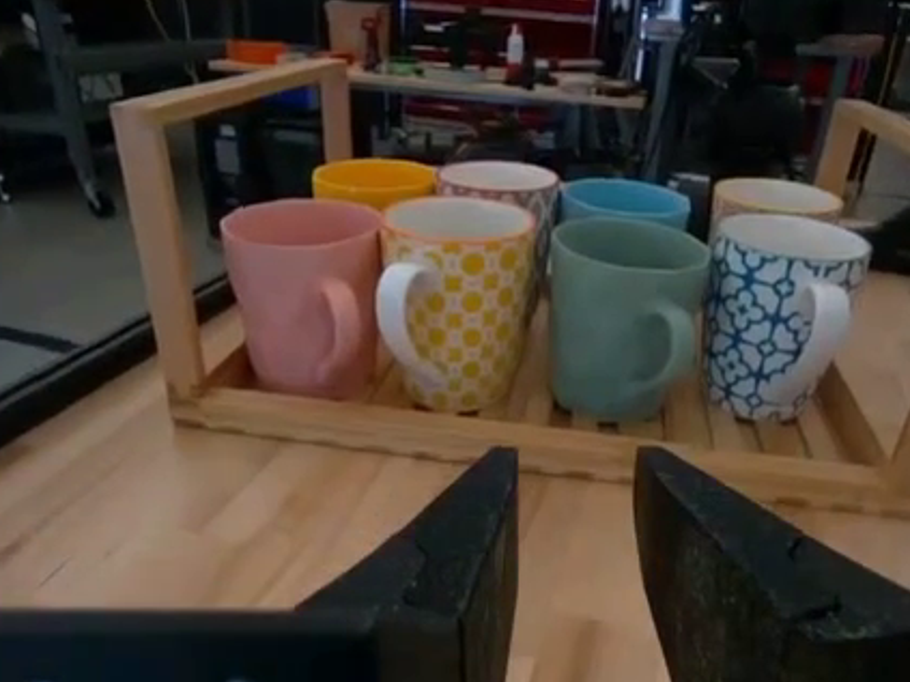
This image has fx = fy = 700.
[request] Which side of the pink mug at (293, 293), right or left from the camera's view, can a gripper come in from sideways with no risk of bumping the yellow-patterned white mug at (459, 293)?
a) left
b) right
[reply] a
[request] Which side of the blue mug at (624, 194), right or left from the camera's view, can a gripper come in from sideways with no risk of bumping the blue-patterned white mug at (775, 317)?
a) right
b) left
[reply] b
[request] If the pink mug at (293, 293) were turned to face the blue-patterned white mug at (775, 317), would it be facing to the left or right in the photo?
a) right
b) left
[reply] a
[request] After turning the image 90 degrees counterclockwise, is the blue mug at (624, 194) above or below the yellow-patterned white mug at (459, 293)?
a) below
b) above
[reply] b
[request] Suppose two grippers wait at opposite side edges of the image. Which one, left or right, has the shorter reach to the green mug at (624, 317)?
a) left
b) right
[reply] b
